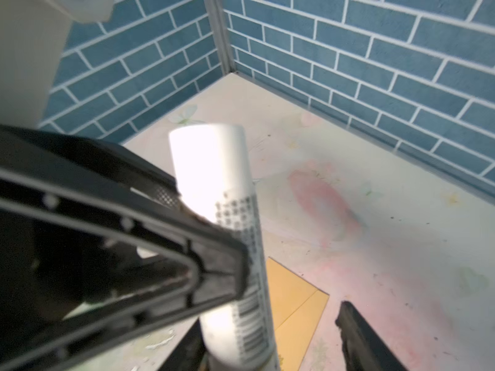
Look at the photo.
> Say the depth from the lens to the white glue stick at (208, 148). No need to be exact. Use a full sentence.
The z-distance from the camera to the white glue stick at (208, 148) is 6 centimeters.
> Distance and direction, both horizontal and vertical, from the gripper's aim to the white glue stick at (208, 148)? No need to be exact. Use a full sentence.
Lining up the fingers on the white glue stick at (208, 148) means moving them 2 centimeters to the left and 7 centimeters up.
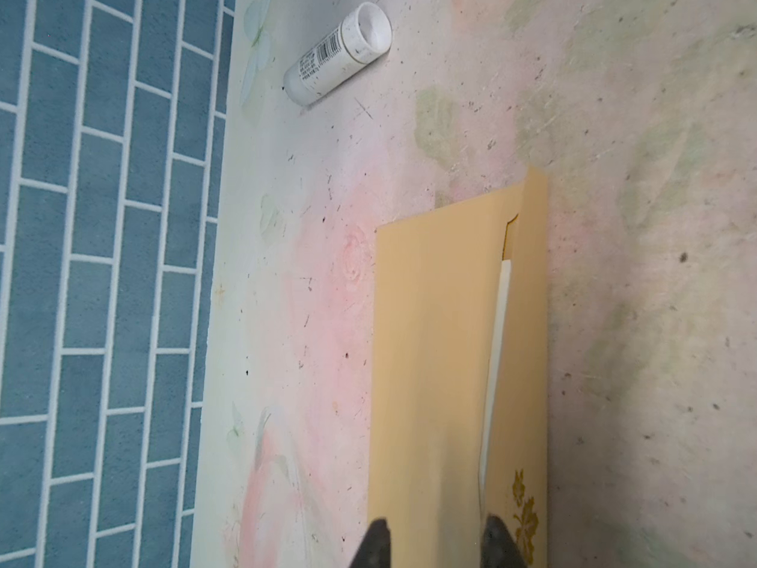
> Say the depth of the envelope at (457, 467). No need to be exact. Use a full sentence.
The z-distance from the camera to the envelope at (457, 467) is 18 centimeters.
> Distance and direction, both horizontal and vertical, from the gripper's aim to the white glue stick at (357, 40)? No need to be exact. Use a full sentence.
Lining up the fingers on the white glue stick at (357, 40) means moving them 4 centimeters to the left and 11 centimeters up.
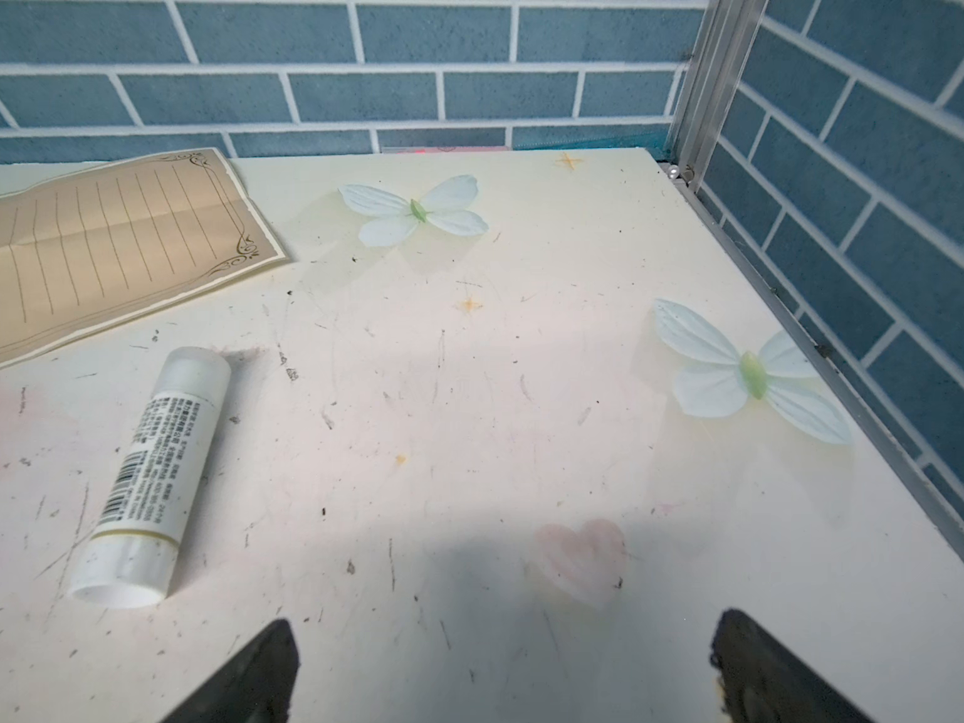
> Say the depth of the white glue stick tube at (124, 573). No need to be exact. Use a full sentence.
The z-distance from the camera to the white glue stick tube at (124, 573) is 14 centimeters.
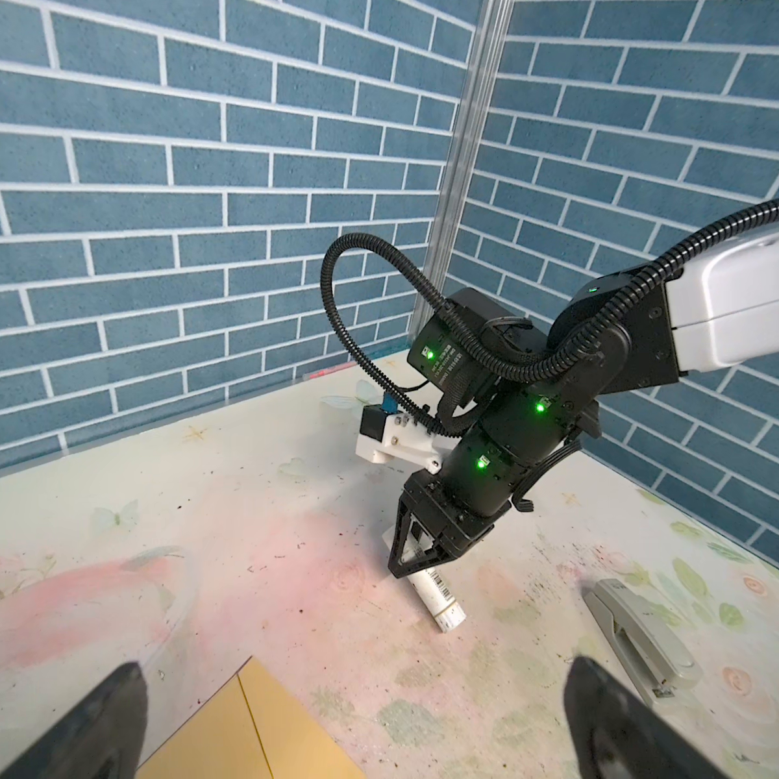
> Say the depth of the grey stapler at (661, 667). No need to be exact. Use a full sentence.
The z-distance from the camera to the grey stapler at (661, 667) is 37 centimeters.
